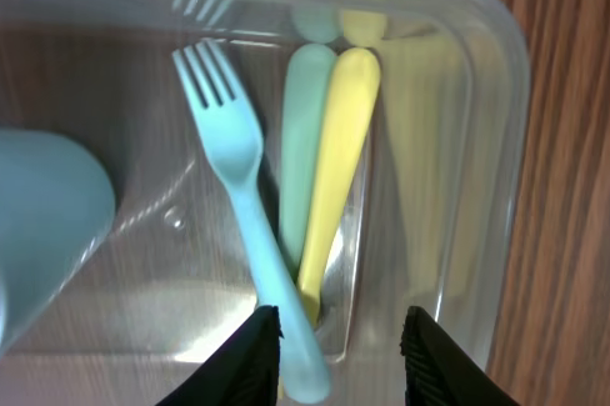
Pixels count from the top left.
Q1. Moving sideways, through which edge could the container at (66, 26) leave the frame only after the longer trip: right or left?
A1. right

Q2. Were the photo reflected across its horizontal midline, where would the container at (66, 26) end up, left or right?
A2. left

